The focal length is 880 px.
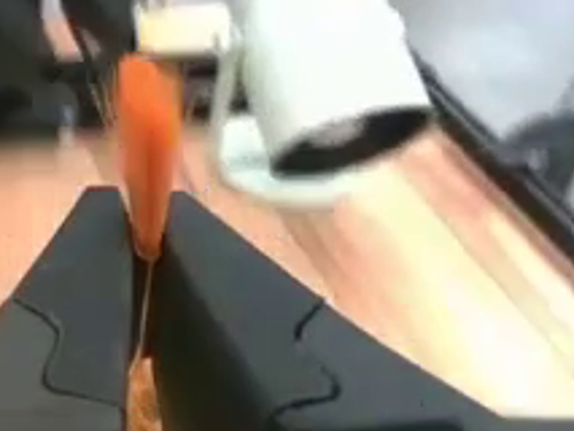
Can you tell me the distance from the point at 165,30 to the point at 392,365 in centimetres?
72.4

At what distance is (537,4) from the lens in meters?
3.224

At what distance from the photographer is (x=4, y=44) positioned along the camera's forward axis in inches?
7.30

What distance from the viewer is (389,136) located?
1.983 feet

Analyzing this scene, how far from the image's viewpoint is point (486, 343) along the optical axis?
1.879ft

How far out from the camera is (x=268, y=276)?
83 mm

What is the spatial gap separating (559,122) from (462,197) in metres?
0.098

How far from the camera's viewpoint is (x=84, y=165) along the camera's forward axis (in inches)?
23.98

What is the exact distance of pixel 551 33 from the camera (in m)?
3.045

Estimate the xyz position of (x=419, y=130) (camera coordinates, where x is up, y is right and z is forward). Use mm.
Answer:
(56, 81, 599)

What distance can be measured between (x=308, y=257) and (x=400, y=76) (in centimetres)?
13.0

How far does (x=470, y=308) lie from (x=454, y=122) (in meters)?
0.201

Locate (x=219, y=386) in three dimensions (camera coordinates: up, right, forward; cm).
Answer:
(-1.3, -0.6, 7.2)

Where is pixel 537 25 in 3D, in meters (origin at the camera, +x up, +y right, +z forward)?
(0.631, 0.793, 3.083)

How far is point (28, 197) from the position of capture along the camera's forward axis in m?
0.567

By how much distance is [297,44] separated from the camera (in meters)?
0.544

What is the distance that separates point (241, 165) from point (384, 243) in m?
0.109

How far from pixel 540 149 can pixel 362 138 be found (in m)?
0.177
